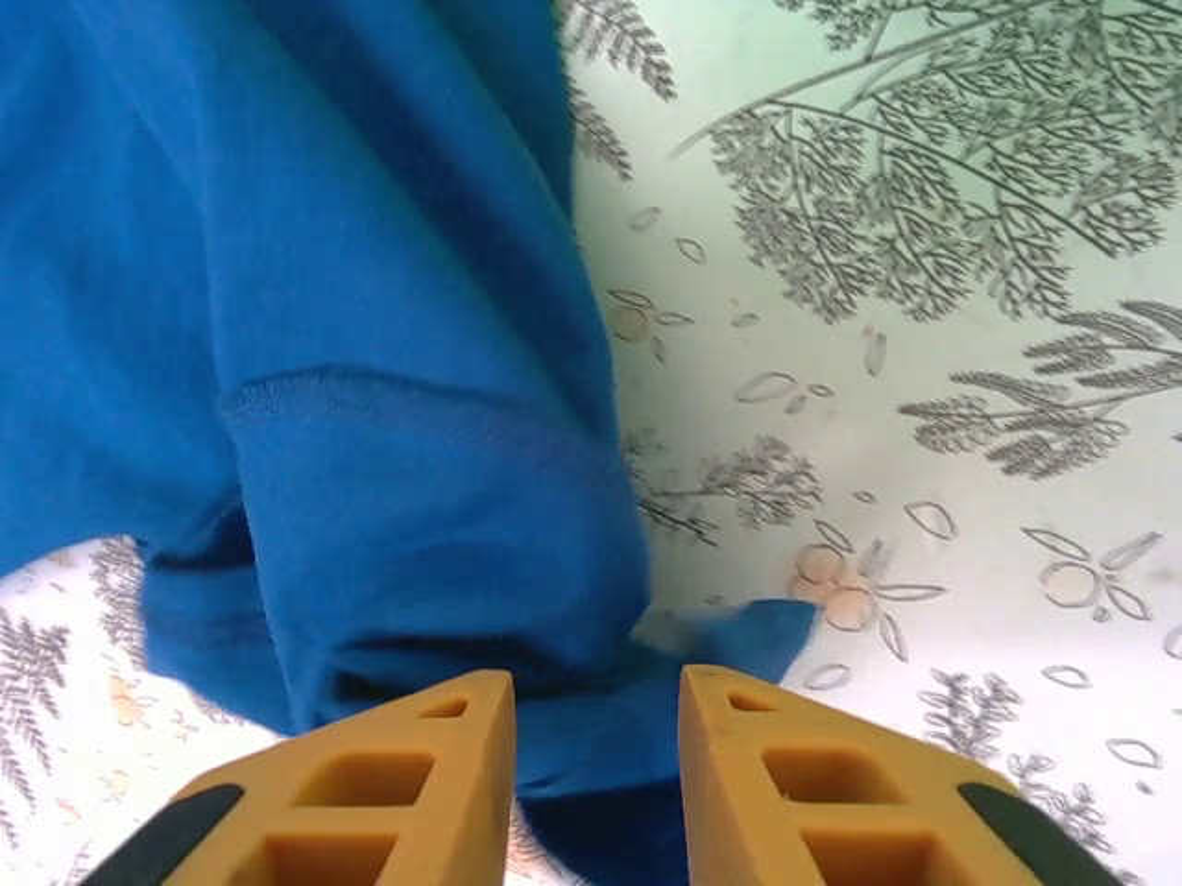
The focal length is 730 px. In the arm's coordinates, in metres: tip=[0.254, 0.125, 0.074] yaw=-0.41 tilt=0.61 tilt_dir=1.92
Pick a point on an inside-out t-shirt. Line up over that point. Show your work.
Inside-out t-shirt: pixel (370, 371)
Going straight down, the gripper lands at: (725, 599)
Error right in the picture ≈ -0.042 m
Error up in the picture ≈ 0.045 m
Picture right, in the arm's axes = (cos(yaw), sin(yaw)) = (cos(-0.41), sin(-0.41)) = (0.917, -0.399)
Picture up, in the arm's axes = (-sin(yaw), cos(yaw)) = (0.399, 0.917)
Move = error right × picture right + error up × picture up = -0.042 × (0.917, -0.399) + 0.045 × (0.399, 0.917) = (-0.021, 0.058) m
New position = tip + move = (0.254, 0.125) + (-0.021, 0.058) = (0.233, 0.183) m
Distance to move = √((-0.021)² + 0.058²) = 0.062 m
Lined up already (within 0.02 m)? 0.062 ≥ 0.02, so no
